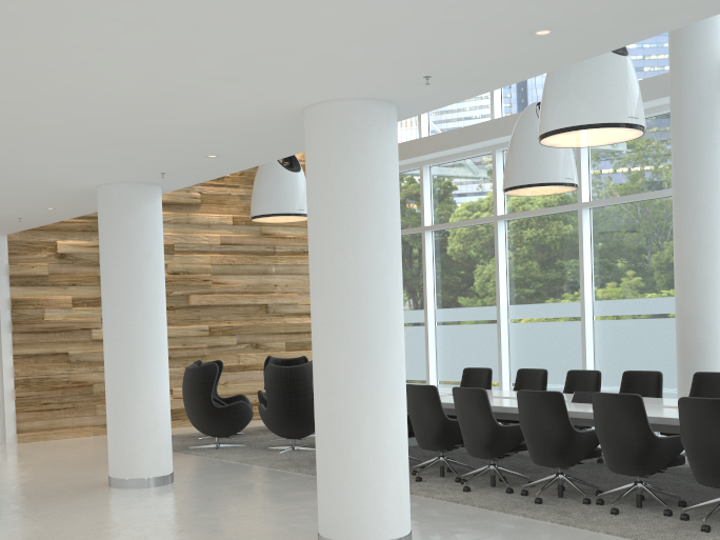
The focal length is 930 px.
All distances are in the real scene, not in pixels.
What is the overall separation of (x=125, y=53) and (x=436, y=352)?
37.3ft

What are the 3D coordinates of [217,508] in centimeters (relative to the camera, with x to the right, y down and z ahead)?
(-126, 210, 804)

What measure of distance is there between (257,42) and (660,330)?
9.10 meters

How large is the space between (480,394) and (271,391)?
12.5 feet

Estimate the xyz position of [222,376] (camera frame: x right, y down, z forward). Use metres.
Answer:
(-2.31, 1.79, 15.55)

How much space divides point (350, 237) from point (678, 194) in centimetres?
650

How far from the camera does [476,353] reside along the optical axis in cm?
1524

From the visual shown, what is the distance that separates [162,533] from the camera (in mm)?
7118

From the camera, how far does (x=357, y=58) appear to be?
547cm

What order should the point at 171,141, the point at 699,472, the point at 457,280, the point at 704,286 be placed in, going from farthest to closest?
the point at 457,280
the point at 704,286
the point at 171,141
the point at 699,472

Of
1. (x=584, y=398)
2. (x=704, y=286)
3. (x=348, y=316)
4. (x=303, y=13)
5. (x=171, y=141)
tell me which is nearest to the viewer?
(x=303, y=13)

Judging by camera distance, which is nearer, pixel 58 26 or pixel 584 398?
pixel 58 26

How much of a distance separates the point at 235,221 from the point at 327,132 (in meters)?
9.67

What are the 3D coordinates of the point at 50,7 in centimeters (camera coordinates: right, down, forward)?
(-144, -121, 440)

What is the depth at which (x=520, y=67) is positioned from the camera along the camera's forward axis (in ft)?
19.2

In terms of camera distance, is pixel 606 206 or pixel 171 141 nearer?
pixel 171 141

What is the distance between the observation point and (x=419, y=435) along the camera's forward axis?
9233 mm

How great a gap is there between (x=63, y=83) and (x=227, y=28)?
142 cm

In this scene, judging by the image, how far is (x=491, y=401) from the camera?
962 cm

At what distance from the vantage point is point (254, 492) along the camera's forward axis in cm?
884

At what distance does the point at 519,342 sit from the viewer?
1457 centimetres

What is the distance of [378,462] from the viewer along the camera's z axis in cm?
627

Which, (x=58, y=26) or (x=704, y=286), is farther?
(x=704, y=286)
